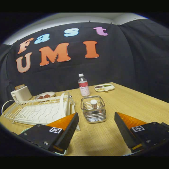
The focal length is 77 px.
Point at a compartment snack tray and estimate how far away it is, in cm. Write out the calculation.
Position in the image: (104, 87)
Endpoints: (94, 89), (114, 86)
Apparent span = √((114 - 94)² + (89 - 86)²) = 20 px
True span ≈ 16.2 cm
Depth = focal length · true span / apparent span = 77 · 16.2 / 20 = 62.4 cm
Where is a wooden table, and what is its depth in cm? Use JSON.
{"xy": [140, 110], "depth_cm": 27.2}
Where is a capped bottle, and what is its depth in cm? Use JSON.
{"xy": [83, 85], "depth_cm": 47.5}
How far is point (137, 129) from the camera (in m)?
0.066
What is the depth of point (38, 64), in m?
0.620
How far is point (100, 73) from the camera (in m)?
0.779
